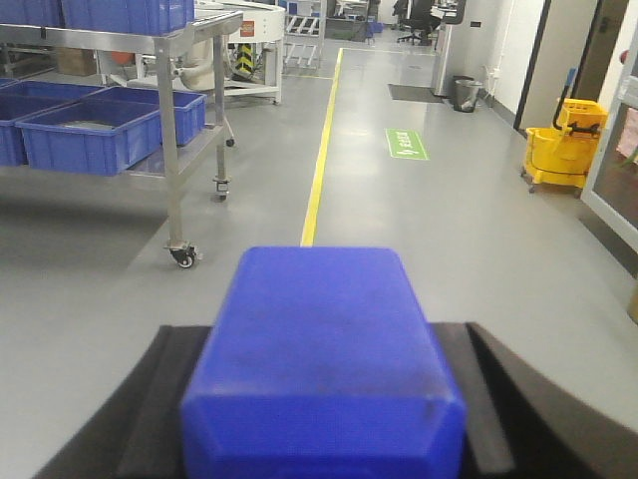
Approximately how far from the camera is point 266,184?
2.915m

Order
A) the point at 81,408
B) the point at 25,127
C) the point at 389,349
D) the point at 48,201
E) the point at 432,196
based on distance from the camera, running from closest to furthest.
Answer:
the point at 389,349 → the point at 81,408 → the point at 25,127 → the point at 48,201 → the point at 432,196

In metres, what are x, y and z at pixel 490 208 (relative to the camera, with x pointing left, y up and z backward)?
(-0.988, 0.084, -2.855)

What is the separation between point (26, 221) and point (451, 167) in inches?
101.46

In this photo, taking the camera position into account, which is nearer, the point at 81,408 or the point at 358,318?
the point at 358,318

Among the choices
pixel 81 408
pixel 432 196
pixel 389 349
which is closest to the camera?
pixel 389 349

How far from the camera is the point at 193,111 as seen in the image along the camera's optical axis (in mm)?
2082

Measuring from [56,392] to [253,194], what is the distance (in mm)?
1549

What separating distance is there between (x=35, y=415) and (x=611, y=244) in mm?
2571

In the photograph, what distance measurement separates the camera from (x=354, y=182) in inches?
121.32

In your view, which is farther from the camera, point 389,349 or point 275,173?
point 275,173

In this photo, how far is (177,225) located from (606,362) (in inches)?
63.51

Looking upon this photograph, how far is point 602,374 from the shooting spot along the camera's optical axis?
1.642m

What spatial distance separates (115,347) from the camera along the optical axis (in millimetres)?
1588

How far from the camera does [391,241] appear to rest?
2.400 metres

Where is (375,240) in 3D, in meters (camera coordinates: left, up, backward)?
(-0.275, -0.088, -2.388)

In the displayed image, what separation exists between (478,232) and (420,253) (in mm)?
430

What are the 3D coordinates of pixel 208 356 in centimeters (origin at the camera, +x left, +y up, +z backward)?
(1.7, -2.1, -8.0)

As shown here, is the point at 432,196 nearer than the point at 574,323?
No

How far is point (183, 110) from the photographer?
2009mm

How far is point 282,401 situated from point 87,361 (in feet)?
5.425

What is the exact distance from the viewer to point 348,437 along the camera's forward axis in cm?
6.6

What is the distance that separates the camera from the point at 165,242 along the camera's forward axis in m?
2.182
